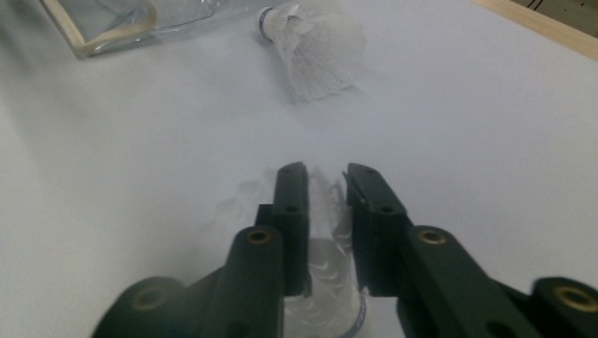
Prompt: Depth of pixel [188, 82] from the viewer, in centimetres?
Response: 24 centimetres

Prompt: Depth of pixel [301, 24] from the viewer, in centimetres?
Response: 21 centimetres

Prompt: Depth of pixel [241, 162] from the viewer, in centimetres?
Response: 20 centimetres

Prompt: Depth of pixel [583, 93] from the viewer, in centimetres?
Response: 26 centimetres

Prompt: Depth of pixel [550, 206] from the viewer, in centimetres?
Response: 19 centimetres

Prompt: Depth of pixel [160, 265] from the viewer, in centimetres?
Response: 15 centimetres

